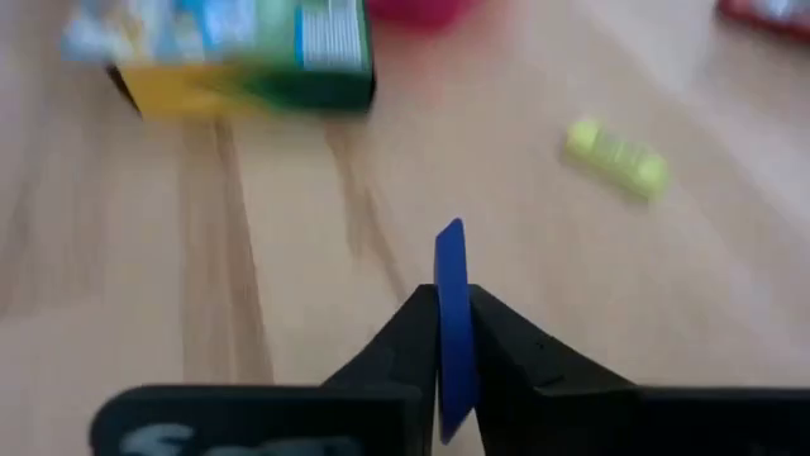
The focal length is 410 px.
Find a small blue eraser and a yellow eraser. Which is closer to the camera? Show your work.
Small blue eraser: at (457, 371), depth ≈ 8.2 cm
Yellow eraser: at (628, 162), depth ≈ 18.3 cm
Compare the depths: 8.2 < 18.3
Closer to the camera: small blue eraser
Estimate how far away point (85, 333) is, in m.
0.121
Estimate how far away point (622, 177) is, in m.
0.182
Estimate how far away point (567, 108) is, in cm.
21.0
